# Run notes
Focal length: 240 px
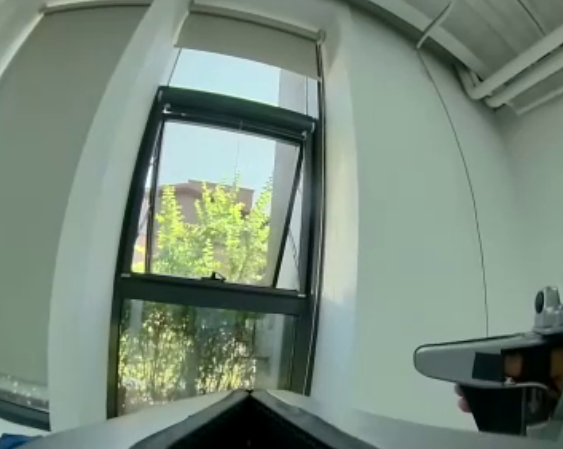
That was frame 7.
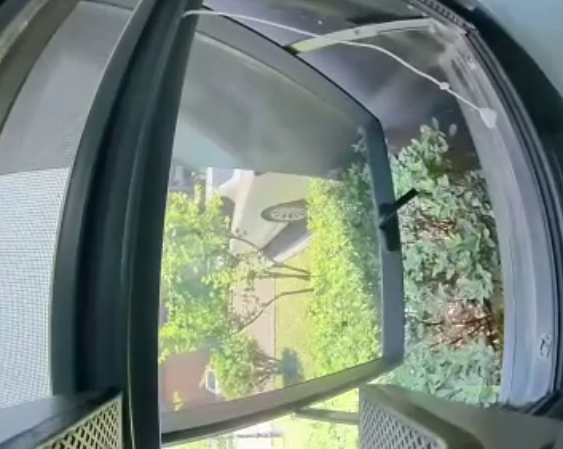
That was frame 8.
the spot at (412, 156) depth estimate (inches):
27.5
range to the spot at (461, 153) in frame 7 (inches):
46.2
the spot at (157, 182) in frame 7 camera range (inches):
39.0
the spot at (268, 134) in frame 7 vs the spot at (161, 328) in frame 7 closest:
spot at (161, 328) in frame 7
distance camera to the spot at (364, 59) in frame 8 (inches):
21.6
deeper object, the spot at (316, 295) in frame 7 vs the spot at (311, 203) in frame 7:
spot at (311, 203) in frame 7
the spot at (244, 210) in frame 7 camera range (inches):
42.6
